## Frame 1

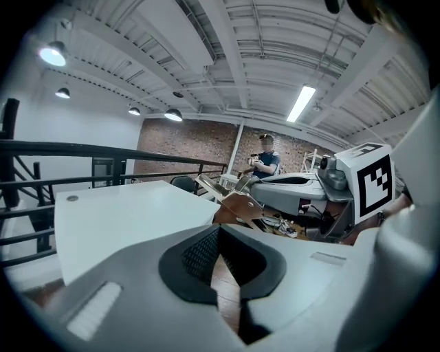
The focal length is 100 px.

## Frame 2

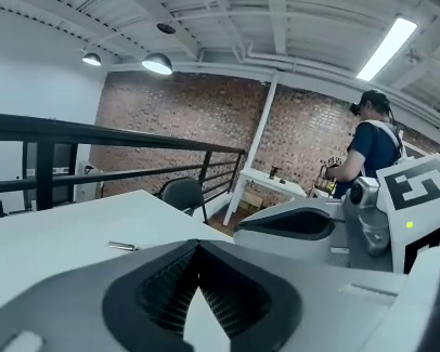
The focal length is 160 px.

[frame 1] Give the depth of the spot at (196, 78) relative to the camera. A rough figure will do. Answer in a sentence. The camera is separated from the spot at (196, 78) by 2.2 m.
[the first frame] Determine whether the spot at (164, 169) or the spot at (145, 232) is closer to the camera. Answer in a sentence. Between the spot at (164, 169) and the spot at (145, 232), the one more in the foreground is the spot at (145, 232).
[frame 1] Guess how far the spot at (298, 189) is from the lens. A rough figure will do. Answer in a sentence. The camera sees the spot at (298, 189) at a depth of 0.1 m.
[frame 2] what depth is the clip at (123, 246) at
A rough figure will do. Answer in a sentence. The z-distance from the camera to the clip at (123, 246) is 0.4 m.
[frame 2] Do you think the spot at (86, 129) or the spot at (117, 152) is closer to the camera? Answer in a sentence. Checking the spot at (86, 129) against the spot at (117, 152), the one with less depth is the spot at (86, 129).
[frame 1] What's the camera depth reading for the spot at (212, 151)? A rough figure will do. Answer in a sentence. From where the picture was taken, the spot at (212, 151) is about 3.7 m away.
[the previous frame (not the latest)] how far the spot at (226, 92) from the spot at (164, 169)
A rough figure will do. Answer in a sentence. The spot at (226, 92) and the spot at (164, 169) are 4.0 m apart.
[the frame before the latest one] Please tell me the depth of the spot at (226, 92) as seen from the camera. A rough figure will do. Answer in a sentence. The spot at (226, 92) is at a depth of 2.6 m.
